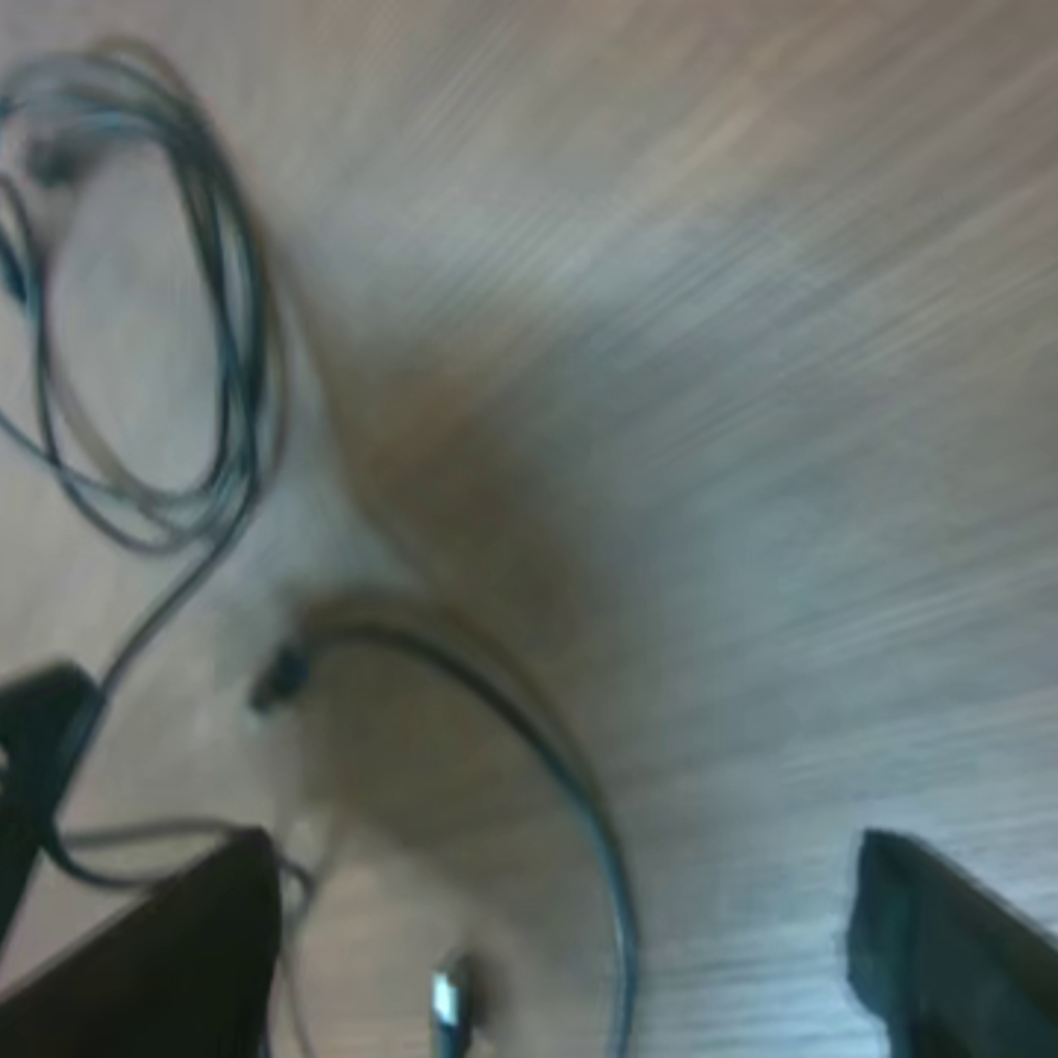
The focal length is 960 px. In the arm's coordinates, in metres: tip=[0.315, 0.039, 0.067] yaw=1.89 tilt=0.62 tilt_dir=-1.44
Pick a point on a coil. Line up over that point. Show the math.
Coil: at (239, 327)
Going straight down, the gripper lands at: (852, 622)
Gap right in the picture ~ -0.156 m
Gap up in the picture ~ 0.036 m
Picture right, in the arm's axes = (cos(yaw), sin(yaw)) = (cos(1.89), sin(1.89)) = (-0.314, 0.949)
Picture up, in the arm's axes = (-sin(yaw), cos(yaw)) = (-0.949, -0.314)
Move = gap right * picture right + gap up * picture up = -0.156 * (-0.314, 0.949) + 0.036 * (-0.949, -0.314) = (0.015, -0.159) m
Target = tip + move = (0.315, 0.039) + (0.015, -0.159) = (0.330, -0.120) m
Distance to move = sqrt(0.015**2 + (-0.159)**2) = 0.160 m
Lined up before moving (within 0.02 m)? 0.160 >= 0.02, so no
